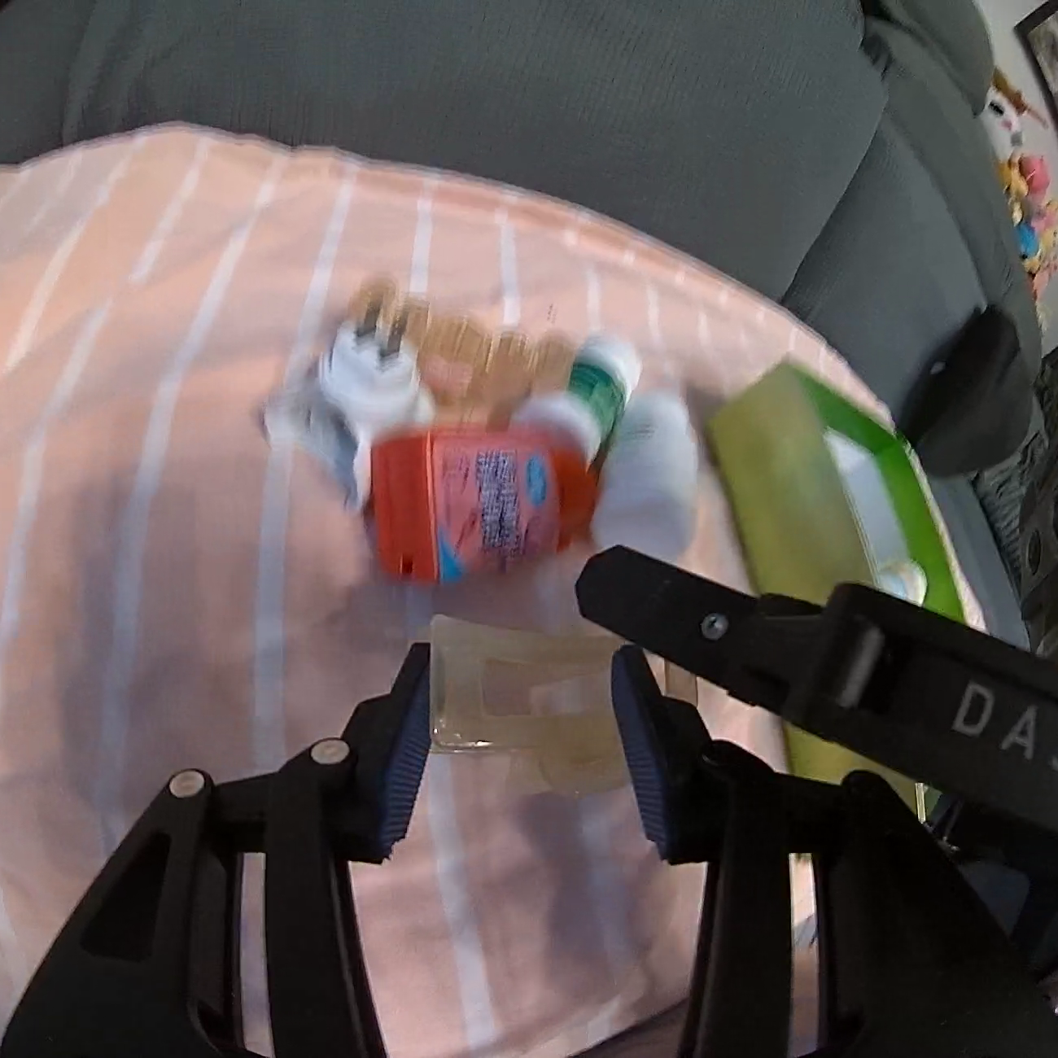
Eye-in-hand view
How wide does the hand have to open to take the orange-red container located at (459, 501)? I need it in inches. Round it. 2 inches
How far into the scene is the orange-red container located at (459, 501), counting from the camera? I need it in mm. 149 millimeters
